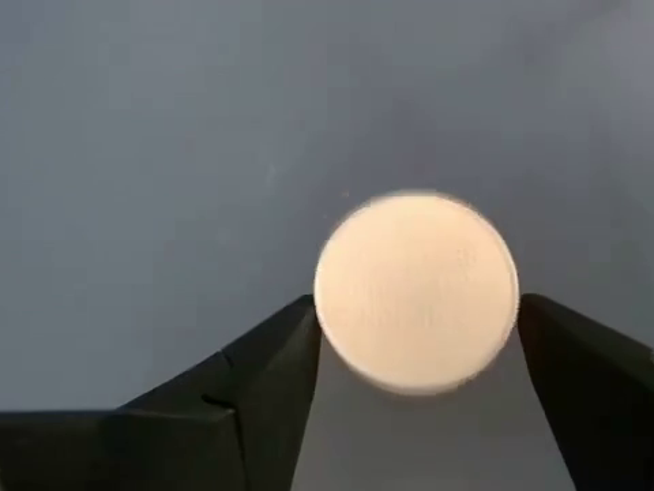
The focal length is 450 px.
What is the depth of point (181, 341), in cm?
16.1
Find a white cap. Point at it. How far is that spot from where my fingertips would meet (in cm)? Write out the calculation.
Where the fingertips would meet: pixel (433, 320), depth ≈ 10.9 cm
White cap: pixel (417, 291), depth ≈ 9.7 cm
Ahead = object depth - fingertip depth = 9.7 - 10.9 = -1.2 cm
Right of the fingertips ≈ -0.5 cm
Down from the fingertips ≈ -0.8 cm
Total distance = sqrt(ahead^2 + right^2 + down^2) = sqrt((-1.2)^2 + (-0.5)^2 + (-0.8)^2) = 1.5 cm
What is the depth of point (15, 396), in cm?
15.6
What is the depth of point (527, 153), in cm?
18.5
